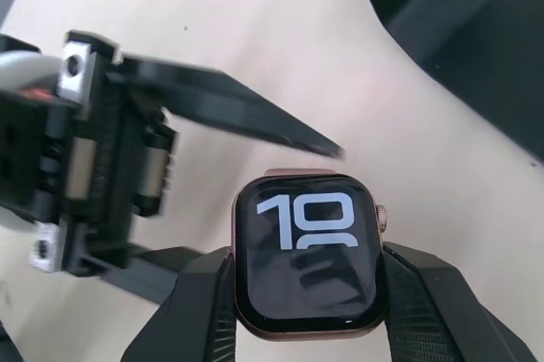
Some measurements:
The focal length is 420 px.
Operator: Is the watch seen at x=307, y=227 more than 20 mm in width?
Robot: yep
